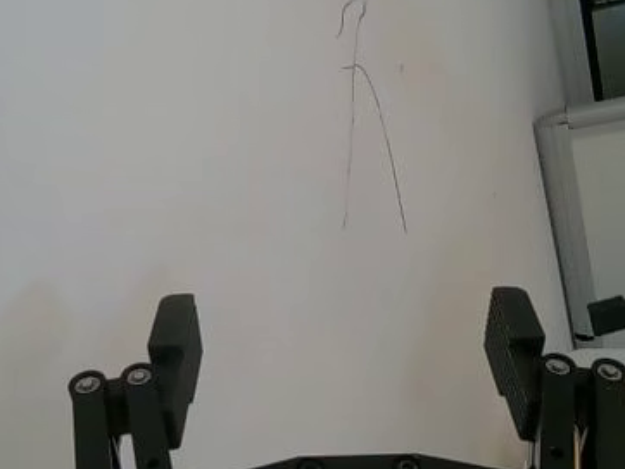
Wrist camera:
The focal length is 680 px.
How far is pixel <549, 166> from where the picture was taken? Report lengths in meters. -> Approx. 0.932 meters
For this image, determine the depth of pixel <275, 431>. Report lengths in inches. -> Approx. 11.2 inches
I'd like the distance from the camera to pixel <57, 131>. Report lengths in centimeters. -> Approx. 18.6 centimeters
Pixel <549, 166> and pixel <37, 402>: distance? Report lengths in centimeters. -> Approx. 86.6 centimeters
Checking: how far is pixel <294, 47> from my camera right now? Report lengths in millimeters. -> Approx. 312 millimeters
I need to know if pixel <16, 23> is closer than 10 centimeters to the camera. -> No
